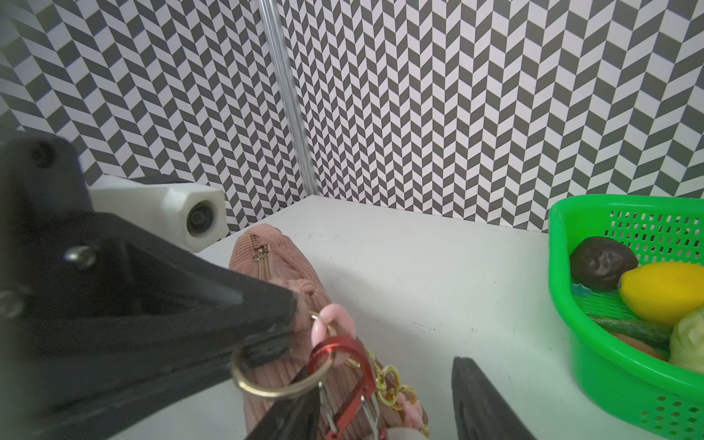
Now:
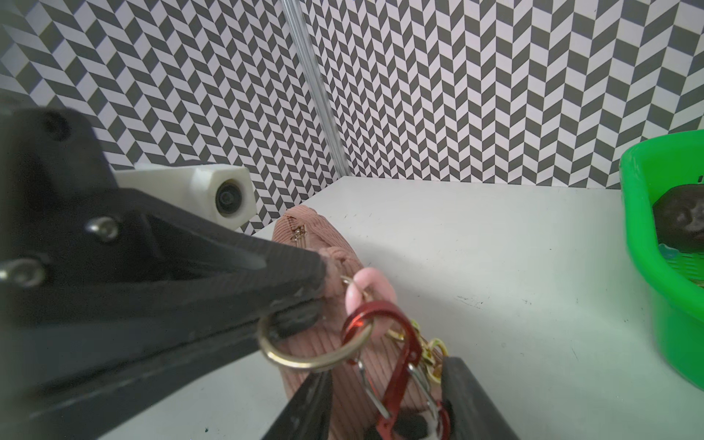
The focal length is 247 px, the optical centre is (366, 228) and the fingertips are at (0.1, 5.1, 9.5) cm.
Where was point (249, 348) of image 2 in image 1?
[220, 378]
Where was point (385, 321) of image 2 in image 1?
[346, 354]
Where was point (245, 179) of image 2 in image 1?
[219, 201]
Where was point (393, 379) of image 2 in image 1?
[347, 399]
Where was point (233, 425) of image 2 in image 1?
out of view
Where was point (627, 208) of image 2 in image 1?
[551, 253]
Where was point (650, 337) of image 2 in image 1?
[567, 364]
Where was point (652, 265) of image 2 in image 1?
[566, 305]
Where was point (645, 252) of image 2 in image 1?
[561, 293]
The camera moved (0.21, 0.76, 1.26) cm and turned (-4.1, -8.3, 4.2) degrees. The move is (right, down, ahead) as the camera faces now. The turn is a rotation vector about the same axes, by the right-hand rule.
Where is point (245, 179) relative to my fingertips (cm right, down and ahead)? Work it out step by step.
Match in image 1: (219, 201)
Lens distortion: small, but non-square pixels can throw off triangulation
Depth ≈ 14.8 cm
Right of the camera = (x − centre x) × depth / focal length = (245 − 366) × 14.8 / 247 = -7.3 cm
Down from the camera = (y − centre y) × depth / focal length = (179 − 228) × 14.8 / 247 = -2.9 cm
From the fingertips = (right, down, depth) − fingertips = (-7.3, -2.9, 14.8) − (0.1, 5.1, 9.5) = (-7.4, -8.0, 5.3) cm
Between the fingers? no
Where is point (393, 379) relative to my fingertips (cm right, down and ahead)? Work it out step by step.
Match in image 1: (347, 399)
Lens distortion: small
Corrected for the turn = (347, 399) rotated by (4.1, 8.3, -4.2) degrees = (394, 374)
Shift in y = 374 − 379 = -5 px, too small to triangulate
Depth ≈ 9.5 cm
Right of the camera ≈ 1.0 cm
Down from the camera ≈ 5.4 cm
From the fingertips = (right, down, depth) − fingertips = (1.0, 5.4, 9.5) − (0.1, 5.1, 9.5) = (0.9, 0.3, 0.0) cm
Between the fingers? yes
